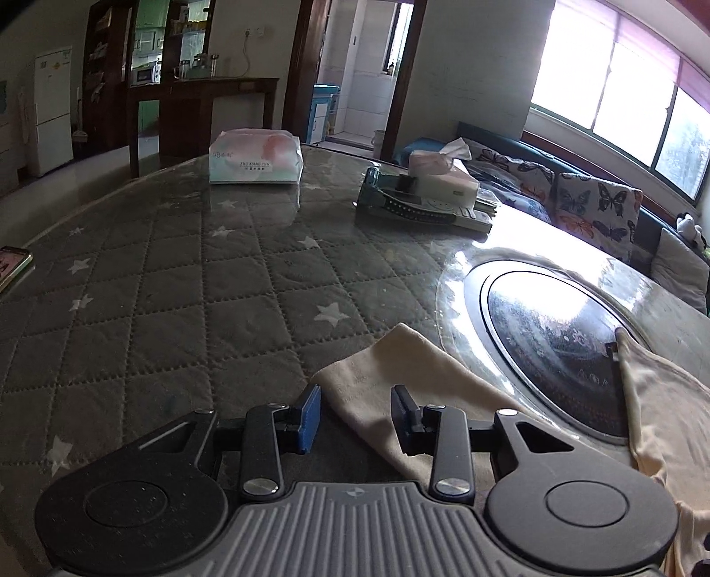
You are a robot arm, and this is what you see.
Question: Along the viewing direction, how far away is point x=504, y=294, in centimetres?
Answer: 30.7cm

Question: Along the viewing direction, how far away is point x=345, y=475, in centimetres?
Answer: 14.9cm

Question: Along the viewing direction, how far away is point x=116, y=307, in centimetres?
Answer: 20.0cm

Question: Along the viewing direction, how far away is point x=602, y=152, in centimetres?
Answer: 190.1cm

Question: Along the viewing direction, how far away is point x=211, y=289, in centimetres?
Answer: 23.4cm

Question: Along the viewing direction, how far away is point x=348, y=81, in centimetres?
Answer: 353.8cm

